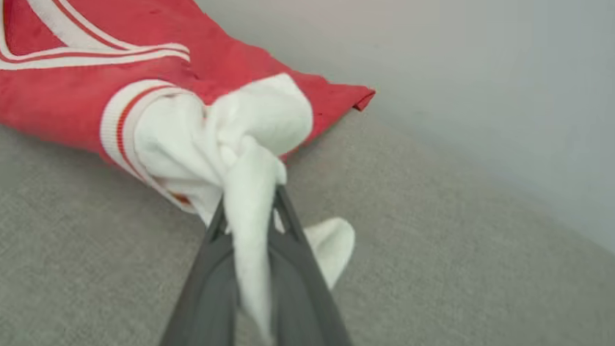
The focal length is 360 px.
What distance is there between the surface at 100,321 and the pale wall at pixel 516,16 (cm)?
Approximately 43.6 centimeters.
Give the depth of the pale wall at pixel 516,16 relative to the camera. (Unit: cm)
37.9 centimeters, roughly.
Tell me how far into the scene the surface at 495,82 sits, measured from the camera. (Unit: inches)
16.9 inches.
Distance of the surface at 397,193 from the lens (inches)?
Depth: 10.6 inches.
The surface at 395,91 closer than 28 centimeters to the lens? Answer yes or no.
No
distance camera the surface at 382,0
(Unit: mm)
It's 412 millimeters away.
